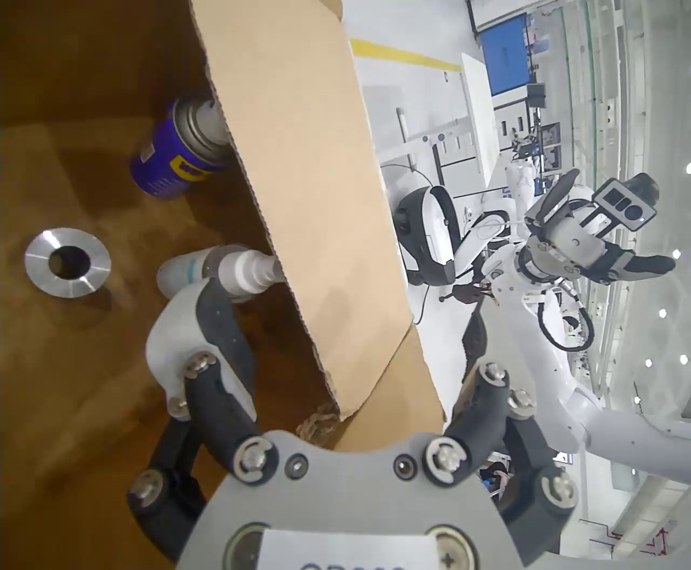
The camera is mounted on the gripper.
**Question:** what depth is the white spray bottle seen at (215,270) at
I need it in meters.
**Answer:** 0.15 meters

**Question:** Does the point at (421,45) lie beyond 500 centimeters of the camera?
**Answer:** no

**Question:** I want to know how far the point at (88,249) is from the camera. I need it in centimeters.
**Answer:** 14 centimeters

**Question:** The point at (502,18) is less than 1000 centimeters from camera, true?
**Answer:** yes

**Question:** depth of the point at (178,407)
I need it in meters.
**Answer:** 0.08 meters

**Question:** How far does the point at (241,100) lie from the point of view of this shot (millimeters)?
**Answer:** 95 millimeters

